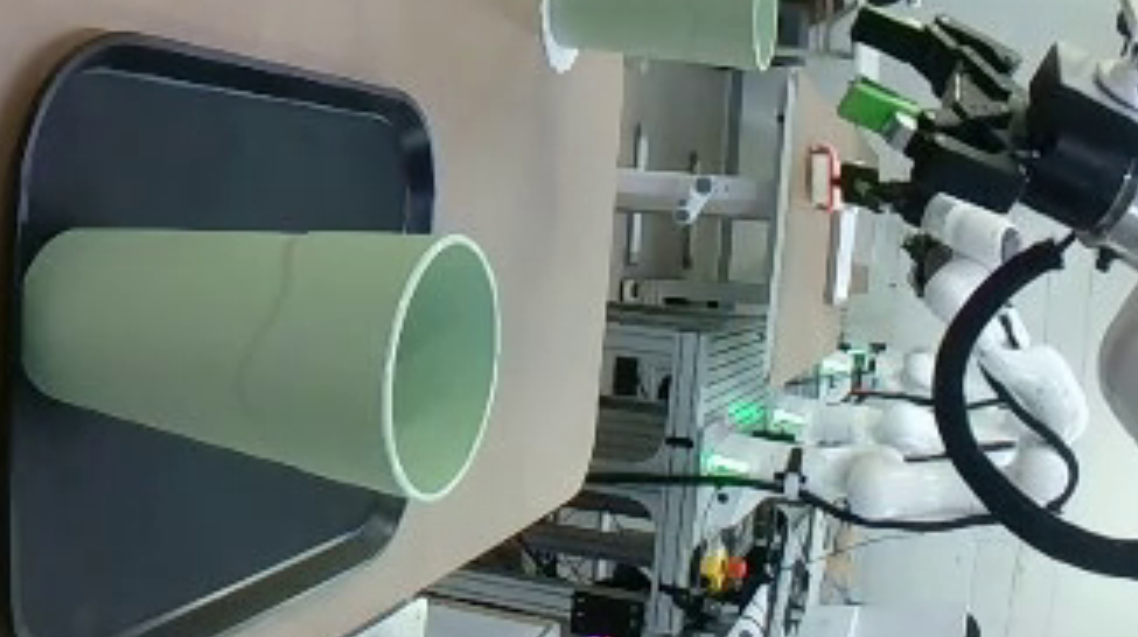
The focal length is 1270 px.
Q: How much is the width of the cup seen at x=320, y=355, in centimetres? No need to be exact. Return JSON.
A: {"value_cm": 7}
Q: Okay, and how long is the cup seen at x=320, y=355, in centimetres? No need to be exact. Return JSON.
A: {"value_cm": 17}
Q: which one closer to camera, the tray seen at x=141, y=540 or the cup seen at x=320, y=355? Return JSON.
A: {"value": "cup"}
